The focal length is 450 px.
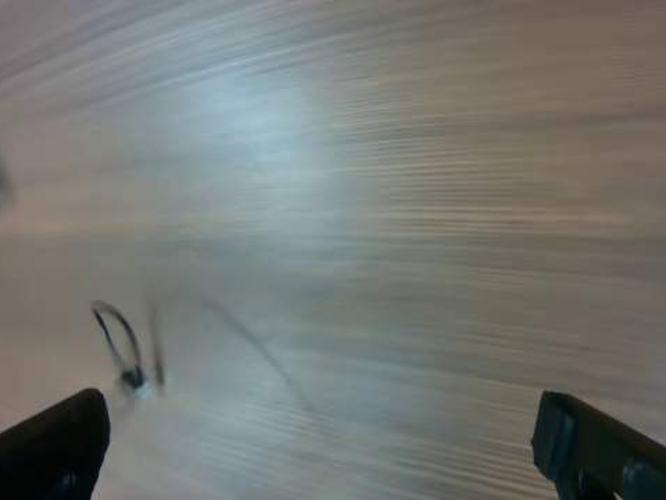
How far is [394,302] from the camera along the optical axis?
263 mm

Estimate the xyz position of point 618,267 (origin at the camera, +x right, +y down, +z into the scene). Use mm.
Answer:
(134, 8, 210)

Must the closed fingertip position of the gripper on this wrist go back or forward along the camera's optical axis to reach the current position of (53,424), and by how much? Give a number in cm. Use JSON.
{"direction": "back", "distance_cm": 1.9}

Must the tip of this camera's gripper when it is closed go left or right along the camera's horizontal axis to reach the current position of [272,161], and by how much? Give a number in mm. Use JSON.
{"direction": "left", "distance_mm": 37}

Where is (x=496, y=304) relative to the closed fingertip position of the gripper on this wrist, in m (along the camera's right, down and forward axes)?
(0.087, -0.006, 0.143)

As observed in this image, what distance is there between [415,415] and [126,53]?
0.310 m

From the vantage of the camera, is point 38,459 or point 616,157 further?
point 616,157

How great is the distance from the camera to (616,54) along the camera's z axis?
19.4 centimetres

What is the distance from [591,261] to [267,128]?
19.3cm

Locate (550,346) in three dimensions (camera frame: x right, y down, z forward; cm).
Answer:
(11.1, 5.0, 23.1)

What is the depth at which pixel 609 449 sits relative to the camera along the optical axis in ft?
0.241

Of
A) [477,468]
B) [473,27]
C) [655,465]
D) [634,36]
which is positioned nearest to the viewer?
[655,465]

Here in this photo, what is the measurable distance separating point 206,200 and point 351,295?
0.120 metres

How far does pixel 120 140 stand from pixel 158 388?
0.199m

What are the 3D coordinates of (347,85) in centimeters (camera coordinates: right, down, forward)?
(0.8, -9.1, 24.9)

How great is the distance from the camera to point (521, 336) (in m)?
0.236

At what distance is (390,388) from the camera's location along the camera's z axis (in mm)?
276

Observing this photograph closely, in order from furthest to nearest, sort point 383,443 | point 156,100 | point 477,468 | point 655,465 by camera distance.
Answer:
point 156,100, point 383,443, point 477,468, point 655,465

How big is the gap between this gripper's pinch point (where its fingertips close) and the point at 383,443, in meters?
0.214

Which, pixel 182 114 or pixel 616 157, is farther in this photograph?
pixel 182 114

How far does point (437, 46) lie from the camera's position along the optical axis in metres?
0.224

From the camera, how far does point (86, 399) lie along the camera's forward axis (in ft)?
0.283

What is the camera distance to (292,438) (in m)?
0.318

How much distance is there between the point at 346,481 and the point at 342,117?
238 millimetres

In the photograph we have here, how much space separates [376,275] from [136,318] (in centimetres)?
21.4

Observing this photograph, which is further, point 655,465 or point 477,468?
point 477,468

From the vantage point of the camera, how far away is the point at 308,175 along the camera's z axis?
270 millimetres
